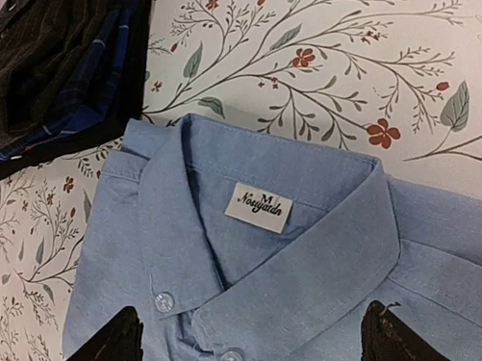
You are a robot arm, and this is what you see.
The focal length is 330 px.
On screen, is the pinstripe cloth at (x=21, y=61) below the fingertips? no
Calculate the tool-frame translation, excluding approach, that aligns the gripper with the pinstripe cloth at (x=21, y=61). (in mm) 165 to the left and 67 up
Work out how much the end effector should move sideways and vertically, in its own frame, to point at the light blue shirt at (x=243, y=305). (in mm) 3 to the left and 48 down
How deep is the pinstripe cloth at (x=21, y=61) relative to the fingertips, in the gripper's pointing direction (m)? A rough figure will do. 0.14
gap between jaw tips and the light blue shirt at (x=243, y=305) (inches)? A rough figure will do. 3
